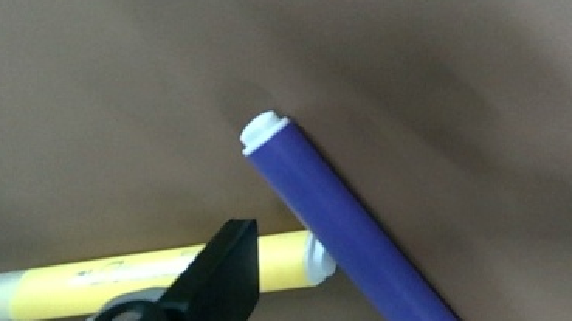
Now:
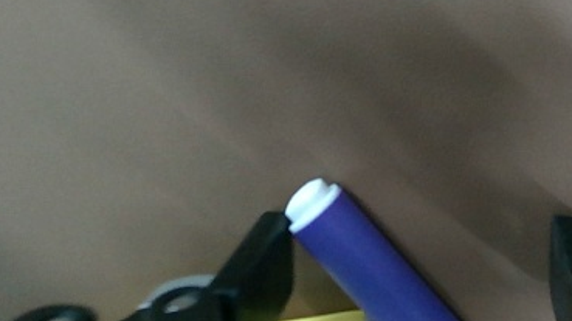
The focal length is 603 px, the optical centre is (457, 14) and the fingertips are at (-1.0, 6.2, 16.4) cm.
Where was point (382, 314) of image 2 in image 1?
[325, 234]
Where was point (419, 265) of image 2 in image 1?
[361, 195]
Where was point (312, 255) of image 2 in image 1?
[263, 178]
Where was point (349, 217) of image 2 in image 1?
[297, 144]
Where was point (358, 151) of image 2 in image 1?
[312, 92]
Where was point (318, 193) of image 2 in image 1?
[269, 122]
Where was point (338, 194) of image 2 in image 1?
[287, 124]
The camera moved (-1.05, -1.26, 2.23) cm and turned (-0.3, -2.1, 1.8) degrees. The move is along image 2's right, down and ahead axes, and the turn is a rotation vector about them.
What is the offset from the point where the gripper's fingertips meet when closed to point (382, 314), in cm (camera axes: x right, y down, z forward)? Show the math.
In image 1: (325, 234)
Lens distortion: small
Corrected for the turn = (325, 234) rotated by (0.3, 2.1, -1.8) degrees = (355, 233)
Shift in y = 233 − 314 = -81 px
Pixels from centre = 233 − 14 = 219 px
Depth = (focal length × move down − pixels from centre × move ahead) / shift = (603 × (-1.26) − 219 × 2.23) / (-81) = (-759.78 − 488.37) / (-81) = -1248.15 / (-81) = 15.4 cm
Right of the camera = (x − centre x) × depth / focal length = (382 − 457) × 15.4 / 603 = -1.9 cm
Down from the camera = (y − centre y) × depth / focal length = (314 − 14) × 15.4 / 603 = 7.7 cm
Offset = (right, down, depth) − fingertips = (-1.9, 7.7, 15.4) − (-1.0, 6.2, 16.4) = (-0.9, 1.5, -1.0) cm
Would the fingertips close on that exact spot? maybe
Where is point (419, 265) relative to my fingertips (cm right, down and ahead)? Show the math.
In image 1: (361, 195)
Lens distortion: small
Corrected for the turn = (361, 195) rotated by (0.3, 2.1, -1.8) degrees = (389, 193)
Shift in y = 193 − 265 = -72 px
Pixels from centre = 193 − 14 = 179 px
Depth = (focal length × move down − pixels from centre × move ahead) / shift = (603 × (-1.26) − 179 × 2.23) / (-72) = (-759.78 − 399.17) / (-72) = -1158.95 / (-72) = 16.1 cm
Right of the camera = (x − centre x) × depth / focal length = (419 − 457) × 16.1 / 603 = -1.0 cm
Down from the camera = (y − centre y) × depth / focal length = (265 − 14) × 16.1 / 603 = 6.7 cm
Offset = (right, down, depth) − fingertips = (-1.0, 6.7, 16.1) − (-1.0, 6.2, 16.4) = (0.0, 0.5, -0.3) cm
Would the fingertips close on that exact spot? yes
